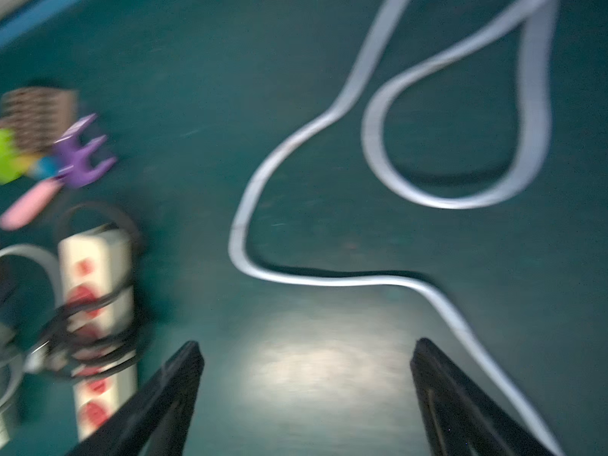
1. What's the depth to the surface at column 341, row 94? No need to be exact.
23 cm from the camera.
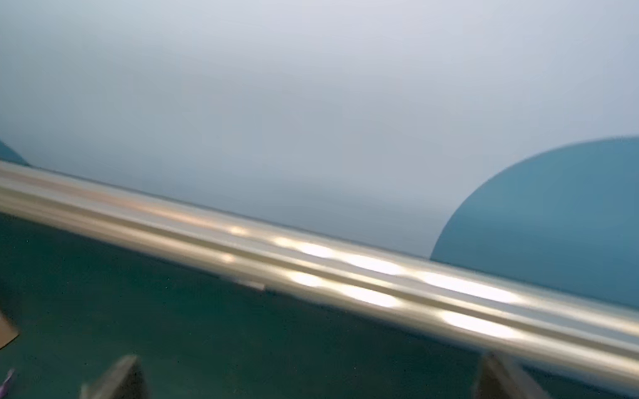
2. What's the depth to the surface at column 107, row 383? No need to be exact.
9 cm from the camera.
